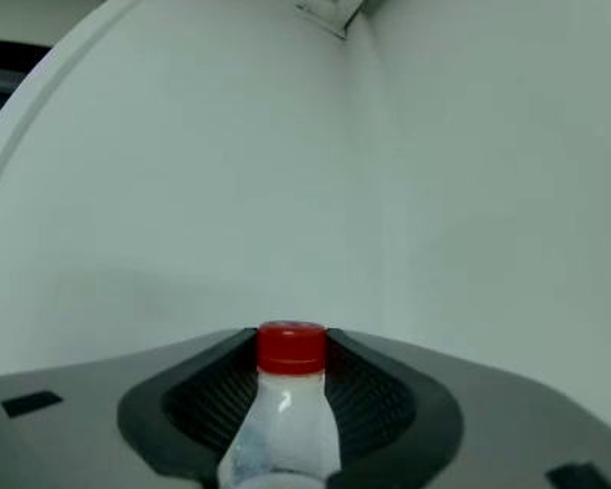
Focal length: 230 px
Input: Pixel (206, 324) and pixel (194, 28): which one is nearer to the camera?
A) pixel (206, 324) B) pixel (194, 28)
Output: A) pixel (206, 324)
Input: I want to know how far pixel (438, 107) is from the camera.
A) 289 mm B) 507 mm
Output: B) 507 mm
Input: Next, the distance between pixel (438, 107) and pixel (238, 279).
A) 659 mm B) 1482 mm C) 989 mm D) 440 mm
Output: A) 659 mm
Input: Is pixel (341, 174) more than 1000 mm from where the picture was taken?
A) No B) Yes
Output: A) No
